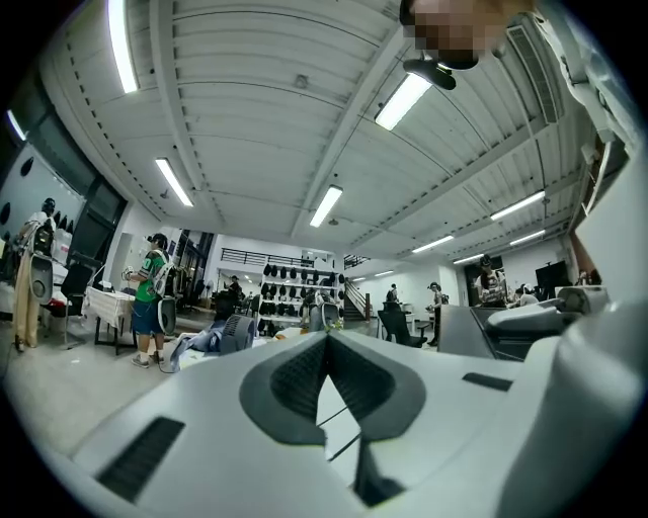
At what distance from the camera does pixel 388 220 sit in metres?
3.210

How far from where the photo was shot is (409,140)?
1436 mm

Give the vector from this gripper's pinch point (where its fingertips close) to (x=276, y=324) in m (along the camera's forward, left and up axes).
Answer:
(2.919, 1.038, -1.356)

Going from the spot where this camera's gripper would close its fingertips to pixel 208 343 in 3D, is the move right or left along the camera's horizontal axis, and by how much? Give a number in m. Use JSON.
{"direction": "left", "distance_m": 0.735}

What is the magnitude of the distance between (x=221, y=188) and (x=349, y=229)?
9.507 feet

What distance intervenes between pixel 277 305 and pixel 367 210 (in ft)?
8.798

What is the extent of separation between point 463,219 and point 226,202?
5.286 metres

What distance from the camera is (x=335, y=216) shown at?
3167 mm

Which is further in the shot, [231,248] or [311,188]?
[231,248]

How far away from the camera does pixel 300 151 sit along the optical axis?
172.7 centimetres

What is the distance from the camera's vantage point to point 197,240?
4.924 m

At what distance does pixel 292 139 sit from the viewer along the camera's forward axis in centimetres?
155.3

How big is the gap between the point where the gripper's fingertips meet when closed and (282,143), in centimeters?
217.6

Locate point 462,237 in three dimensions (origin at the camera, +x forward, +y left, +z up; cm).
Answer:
(357.4, -402.1, 62.5)

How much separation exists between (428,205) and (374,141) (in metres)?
1.584

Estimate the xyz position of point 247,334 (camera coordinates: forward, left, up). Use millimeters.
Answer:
(444, 257, -253)

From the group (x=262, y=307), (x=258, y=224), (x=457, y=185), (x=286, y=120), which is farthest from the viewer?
(x=258, y=224)

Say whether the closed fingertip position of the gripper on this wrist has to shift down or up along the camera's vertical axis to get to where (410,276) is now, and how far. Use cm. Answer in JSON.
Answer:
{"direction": "down", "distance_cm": 60.6}

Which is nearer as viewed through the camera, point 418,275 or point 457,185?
point 457,185

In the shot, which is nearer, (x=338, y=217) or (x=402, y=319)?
(x=402, y=319)

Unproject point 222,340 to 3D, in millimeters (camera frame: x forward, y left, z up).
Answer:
(394, 325, -260)

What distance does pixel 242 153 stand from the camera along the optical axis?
168.0 cm

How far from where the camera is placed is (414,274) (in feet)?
16.341

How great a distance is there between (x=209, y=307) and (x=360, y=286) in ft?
19.623

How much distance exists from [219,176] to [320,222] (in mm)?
1931

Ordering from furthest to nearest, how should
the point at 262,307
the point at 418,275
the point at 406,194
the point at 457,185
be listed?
the point at 418,275, the point at 262,307, the point at 406,194, the point at 457,185

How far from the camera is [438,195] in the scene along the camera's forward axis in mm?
2076
